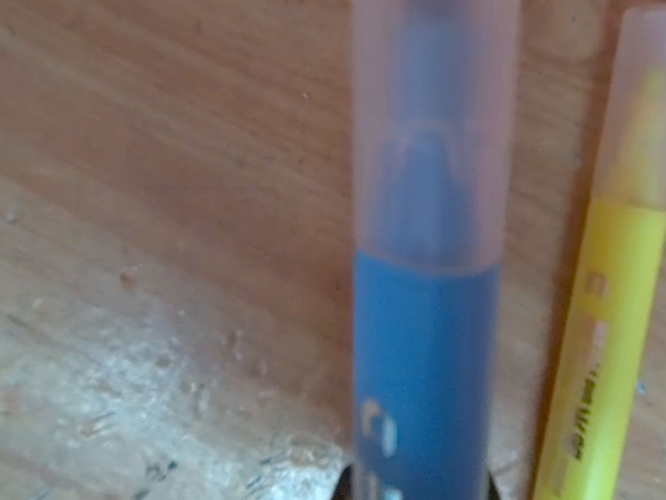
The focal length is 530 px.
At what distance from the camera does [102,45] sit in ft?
0.338

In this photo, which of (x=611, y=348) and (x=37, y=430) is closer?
(x=611, y=348)

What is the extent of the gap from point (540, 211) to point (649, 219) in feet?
0.069

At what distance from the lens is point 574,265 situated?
109mm

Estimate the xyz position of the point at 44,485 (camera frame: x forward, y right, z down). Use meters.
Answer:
(0.123, -0.058, 0.044)

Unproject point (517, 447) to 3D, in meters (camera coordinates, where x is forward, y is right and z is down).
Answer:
(0.118, 0.042, 0.041)

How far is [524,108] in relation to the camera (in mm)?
102

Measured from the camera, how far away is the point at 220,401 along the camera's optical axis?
0.118 meters

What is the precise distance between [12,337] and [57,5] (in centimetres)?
6.1

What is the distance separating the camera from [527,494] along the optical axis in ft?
0.396

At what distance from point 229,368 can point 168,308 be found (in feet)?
0.056

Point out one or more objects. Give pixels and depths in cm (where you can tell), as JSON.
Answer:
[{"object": "capped yellow pen", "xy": [605, 375], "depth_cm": 10.1}, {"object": "blue pen", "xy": [419, 375]}]

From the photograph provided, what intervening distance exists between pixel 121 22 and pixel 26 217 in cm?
4.0

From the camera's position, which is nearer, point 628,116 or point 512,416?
point 628,116

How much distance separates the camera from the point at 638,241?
0.095 metres

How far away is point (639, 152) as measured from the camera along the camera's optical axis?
0.312 feet

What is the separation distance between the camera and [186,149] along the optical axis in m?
0.107
